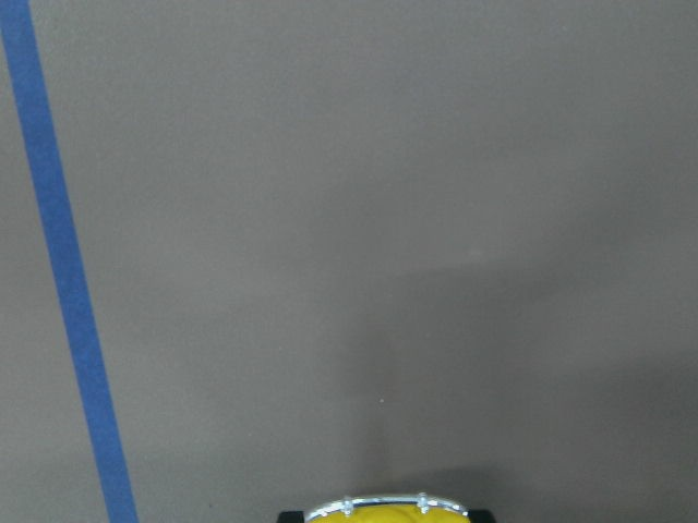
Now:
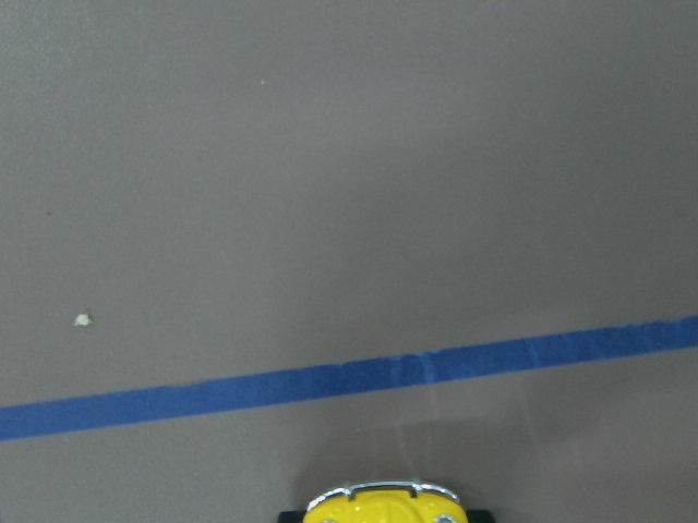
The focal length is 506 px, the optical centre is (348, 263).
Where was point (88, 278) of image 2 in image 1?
out of view
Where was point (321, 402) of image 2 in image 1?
out of view
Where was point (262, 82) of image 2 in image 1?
[379, 394]
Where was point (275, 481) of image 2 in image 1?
out of view
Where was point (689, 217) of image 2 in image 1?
out of view
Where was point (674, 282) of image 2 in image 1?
out of view
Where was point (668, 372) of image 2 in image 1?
out of view
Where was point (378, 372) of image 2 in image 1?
out of view
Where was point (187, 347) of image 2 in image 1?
out of view
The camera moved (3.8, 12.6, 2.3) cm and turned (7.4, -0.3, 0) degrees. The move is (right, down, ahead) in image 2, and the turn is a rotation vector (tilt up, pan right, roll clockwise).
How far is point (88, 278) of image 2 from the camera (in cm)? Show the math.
Match in image 1: out of view, so can't triangulate
Depth: about 15.1 cm
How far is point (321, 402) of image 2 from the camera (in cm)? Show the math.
Match in image 1: out of view, so can't triangulate
Depth: about 15.5 cm
